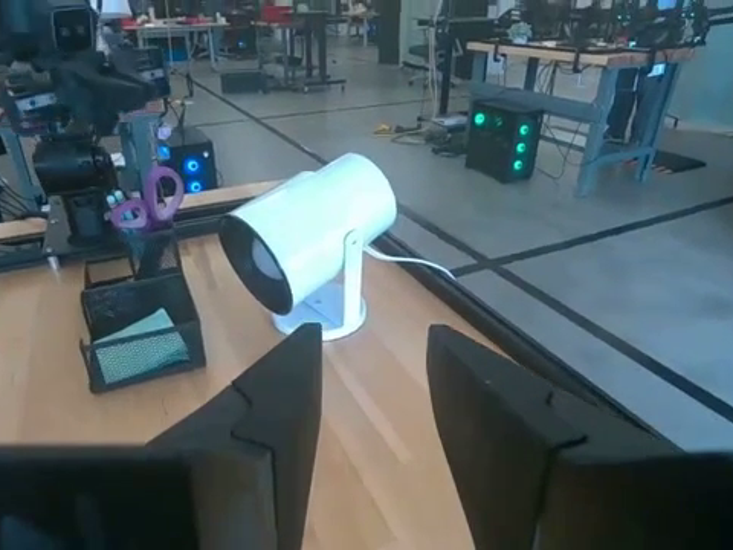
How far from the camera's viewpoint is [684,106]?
4554mm

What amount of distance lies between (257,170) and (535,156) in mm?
1932

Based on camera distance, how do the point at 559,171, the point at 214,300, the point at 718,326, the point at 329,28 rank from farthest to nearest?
the point at 329,28
the point at 559,171
the point at 718,326
the point at 214,300

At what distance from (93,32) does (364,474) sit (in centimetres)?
49.0

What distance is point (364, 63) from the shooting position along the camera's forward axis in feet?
17.586

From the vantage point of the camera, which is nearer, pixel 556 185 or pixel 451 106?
pixel 556 185

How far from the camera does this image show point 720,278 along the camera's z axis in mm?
2374

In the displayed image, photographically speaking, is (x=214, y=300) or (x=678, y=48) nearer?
(x=214, y=300)

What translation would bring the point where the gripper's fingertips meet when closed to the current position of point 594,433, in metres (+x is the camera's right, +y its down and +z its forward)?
(0.026, 0.001, -0.047)

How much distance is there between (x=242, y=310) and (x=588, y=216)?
9.439 ft

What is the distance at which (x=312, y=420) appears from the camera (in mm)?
85

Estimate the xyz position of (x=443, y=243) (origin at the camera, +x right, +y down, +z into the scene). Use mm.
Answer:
(395, -164, 2640)

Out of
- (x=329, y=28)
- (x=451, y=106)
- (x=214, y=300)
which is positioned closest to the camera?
(x=214, y=300)

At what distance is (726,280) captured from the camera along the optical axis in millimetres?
2375

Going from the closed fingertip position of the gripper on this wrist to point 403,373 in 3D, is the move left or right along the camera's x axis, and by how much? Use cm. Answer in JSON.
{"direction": "right", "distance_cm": 3.1}

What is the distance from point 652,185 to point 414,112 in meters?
2.267

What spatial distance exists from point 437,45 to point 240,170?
7.210 ft

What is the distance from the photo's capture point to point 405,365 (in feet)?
1.530

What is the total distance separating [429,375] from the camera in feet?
0.347

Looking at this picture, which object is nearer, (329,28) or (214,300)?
(214,300)

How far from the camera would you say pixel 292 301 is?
0.430 metres

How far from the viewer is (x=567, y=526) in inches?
2.29

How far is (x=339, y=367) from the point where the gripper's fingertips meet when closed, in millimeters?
359

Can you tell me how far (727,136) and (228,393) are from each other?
5.683 m

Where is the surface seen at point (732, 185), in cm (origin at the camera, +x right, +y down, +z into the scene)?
(244.8, -60.0, 351.2)

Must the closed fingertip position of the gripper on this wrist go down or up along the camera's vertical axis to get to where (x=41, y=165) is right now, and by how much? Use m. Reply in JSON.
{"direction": "up", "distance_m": 0.149}

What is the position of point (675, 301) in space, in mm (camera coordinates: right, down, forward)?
(1299, 113, 2191)
